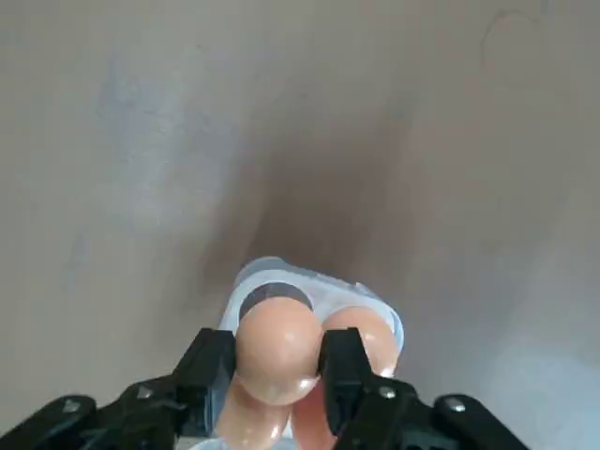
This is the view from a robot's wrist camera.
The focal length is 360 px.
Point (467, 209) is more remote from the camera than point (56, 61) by 5 cm.
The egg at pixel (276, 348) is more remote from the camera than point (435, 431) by 4 cm.
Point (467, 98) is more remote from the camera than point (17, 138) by 4 cm.
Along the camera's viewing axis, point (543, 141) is 24 cm out.
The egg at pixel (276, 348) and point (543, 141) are 22 cm apart.
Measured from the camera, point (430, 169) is 23 cm away.
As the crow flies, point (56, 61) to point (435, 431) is 23 cm.
